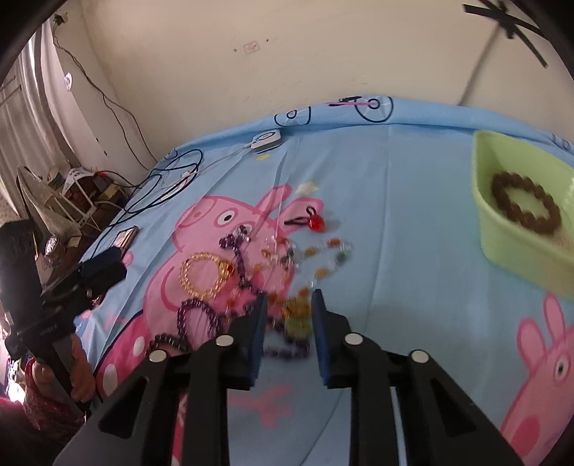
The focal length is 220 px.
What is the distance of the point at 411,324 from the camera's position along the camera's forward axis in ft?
0.378

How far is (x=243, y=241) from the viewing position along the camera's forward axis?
219 mm

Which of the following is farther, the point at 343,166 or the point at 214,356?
the point at 343,166

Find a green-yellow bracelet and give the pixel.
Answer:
(298, 317)

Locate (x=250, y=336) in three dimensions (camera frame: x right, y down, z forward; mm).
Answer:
(-15, 36, 81)

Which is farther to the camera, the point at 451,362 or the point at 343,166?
the point at 343,166

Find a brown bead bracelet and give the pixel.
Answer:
[526,206]

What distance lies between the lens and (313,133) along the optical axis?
0.359 metres

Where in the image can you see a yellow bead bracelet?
(203,274)

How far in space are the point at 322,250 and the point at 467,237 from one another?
0.127 meters

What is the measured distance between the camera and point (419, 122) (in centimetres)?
27.6

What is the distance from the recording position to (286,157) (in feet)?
1.060

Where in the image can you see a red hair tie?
[314,222]

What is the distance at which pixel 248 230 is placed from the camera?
0.229 m

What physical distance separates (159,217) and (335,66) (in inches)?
16.28

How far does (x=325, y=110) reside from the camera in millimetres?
336

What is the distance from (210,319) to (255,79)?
446 mm

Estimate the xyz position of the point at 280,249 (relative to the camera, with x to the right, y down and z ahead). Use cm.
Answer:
(-0.7, 0.5, 19.5)

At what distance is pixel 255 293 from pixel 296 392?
8.4 cm

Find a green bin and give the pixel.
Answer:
(517, 229)

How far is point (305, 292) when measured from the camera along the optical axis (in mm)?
156

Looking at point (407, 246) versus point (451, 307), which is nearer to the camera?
point (451, 307)
